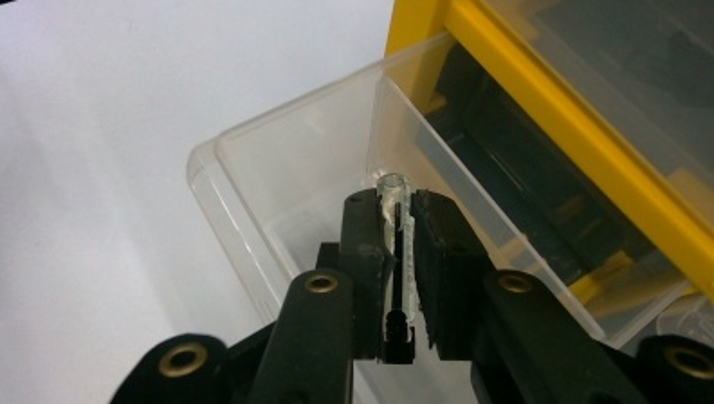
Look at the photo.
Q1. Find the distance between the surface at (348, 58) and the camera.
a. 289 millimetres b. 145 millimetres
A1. a.

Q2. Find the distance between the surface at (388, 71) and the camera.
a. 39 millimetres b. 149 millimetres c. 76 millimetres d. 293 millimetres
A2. b.

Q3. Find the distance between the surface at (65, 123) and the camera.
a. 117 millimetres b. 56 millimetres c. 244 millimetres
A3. c.

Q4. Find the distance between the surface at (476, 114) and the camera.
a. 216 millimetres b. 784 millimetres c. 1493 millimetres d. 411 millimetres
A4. a.

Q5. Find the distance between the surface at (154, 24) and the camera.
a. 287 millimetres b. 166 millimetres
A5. a.

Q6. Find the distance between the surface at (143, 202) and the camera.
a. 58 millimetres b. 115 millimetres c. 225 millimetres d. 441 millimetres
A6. c.

